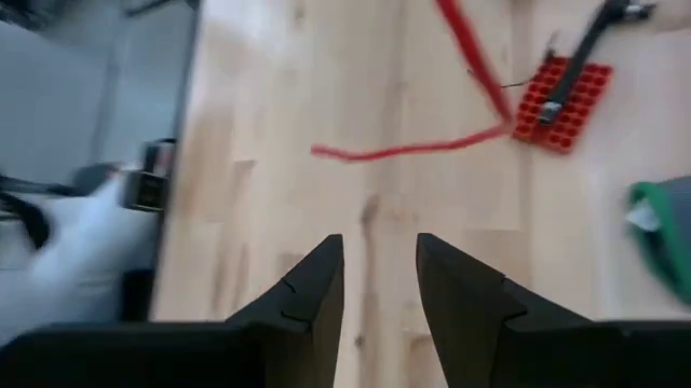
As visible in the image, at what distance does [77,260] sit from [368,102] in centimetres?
53.6

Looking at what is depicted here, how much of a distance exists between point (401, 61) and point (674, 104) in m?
0.20

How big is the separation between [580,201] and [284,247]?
0.26 meters

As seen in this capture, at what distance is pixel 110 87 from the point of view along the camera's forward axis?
2152mm

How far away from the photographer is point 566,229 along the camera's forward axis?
24.5 cm

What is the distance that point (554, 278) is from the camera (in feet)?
0.79

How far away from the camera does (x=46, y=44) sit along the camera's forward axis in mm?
2726

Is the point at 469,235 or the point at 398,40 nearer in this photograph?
the point at 469,235

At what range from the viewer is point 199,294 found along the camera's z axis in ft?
1.30

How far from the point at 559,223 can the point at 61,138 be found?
293.4cm

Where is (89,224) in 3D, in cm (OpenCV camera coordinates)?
(-41.4, 5.5, 56.4)

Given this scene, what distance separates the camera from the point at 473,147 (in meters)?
0.29

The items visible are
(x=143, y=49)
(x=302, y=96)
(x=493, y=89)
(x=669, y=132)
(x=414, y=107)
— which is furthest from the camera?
(x=143, y=49)

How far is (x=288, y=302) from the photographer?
6.3 centimetres

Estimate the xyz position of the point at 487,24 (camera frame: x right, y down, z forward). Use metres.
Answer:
(0.124, -0.144, 0.301)

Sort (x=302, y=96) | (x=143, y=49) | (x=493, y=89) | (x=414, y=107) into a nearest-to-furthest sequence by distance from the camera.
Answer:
(x=493, y=89) → (x=414, y=107) → (x=302, y=96) → (x=143, y=49)

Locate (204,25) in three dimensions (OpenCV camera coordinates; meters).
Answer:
(-0.199, -0.237, 0.497)

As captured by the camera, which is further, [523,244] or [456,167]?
[456,167]

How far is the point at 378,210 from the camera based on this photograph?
0.32 meters

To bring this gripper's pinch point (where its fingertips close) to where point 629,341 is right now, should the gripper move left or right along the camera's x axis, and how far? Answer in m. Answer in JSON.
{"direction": "right", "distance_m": 0.019}

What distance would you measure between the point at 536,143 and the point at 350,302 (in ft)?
0.65

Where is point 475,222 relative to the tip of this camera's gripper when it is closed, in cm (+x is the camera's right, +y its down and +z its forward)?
(9.3, 0.6, 16.4)

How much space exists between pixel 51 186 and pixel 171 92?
1.01 metres

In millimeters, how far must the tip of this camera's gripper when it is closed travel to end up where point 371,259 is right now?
204

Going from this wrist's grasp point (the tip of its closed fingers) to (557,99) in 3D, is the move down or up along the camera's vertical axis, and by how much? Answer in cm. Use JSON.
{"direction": "up", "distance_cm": 8.2}

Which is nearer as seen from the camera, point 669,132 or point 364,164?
point 669,132

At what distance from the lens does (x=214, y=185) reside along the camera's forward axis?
421 mm
